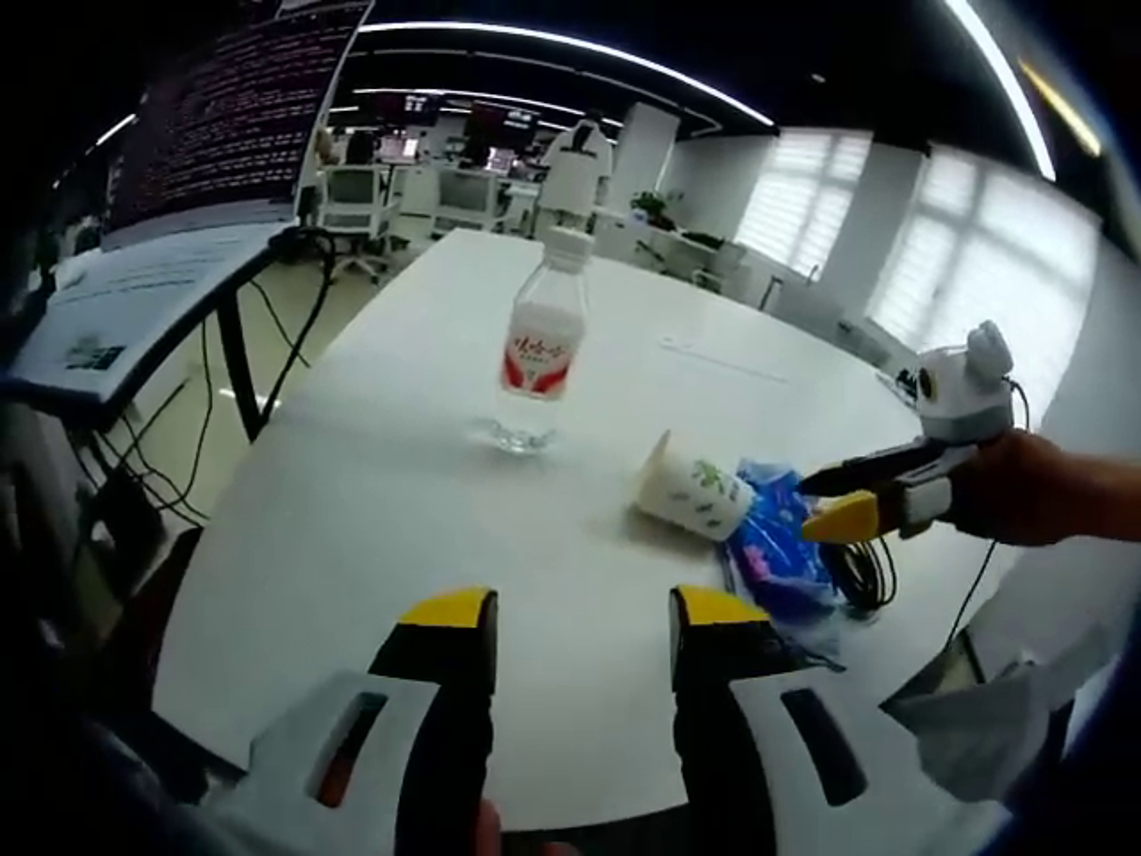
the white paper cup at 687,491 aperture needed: 0.051 metres
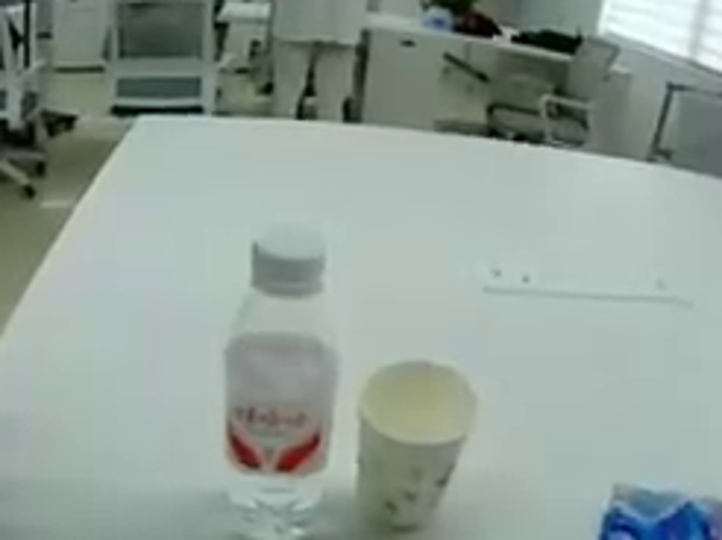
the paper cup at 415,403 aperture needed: 0.053 metres
